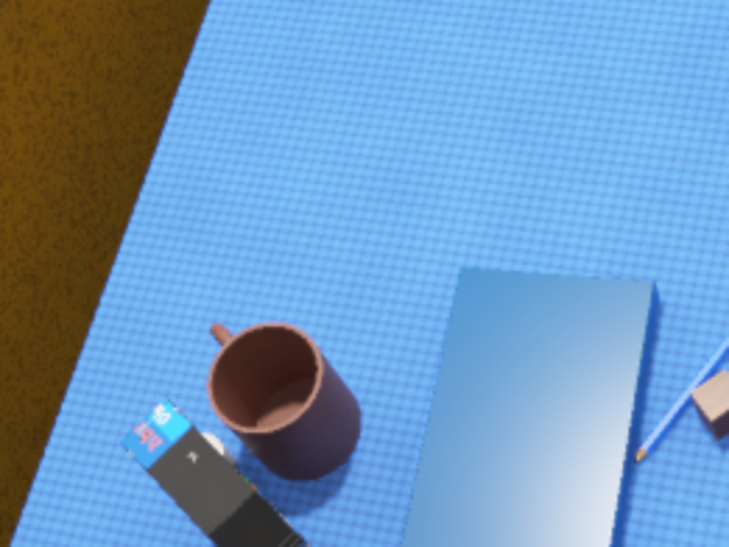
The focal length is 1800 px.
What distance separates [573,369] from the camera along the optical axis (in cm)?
116.9

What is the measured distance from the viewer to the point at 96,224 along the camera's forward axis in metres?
1.614

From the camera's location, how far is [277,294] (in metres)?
1.293

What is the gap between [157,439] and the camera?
1.074 meters

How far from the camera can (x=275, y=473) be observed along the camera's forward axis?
4.005 feet

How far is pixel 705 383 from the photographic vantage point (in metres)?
1.129

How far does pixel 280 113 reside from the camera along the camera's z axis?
136.5 centimetres

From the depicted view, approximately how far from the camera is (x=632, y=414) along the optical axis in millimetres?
1144

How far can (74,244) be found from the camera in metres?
1.584
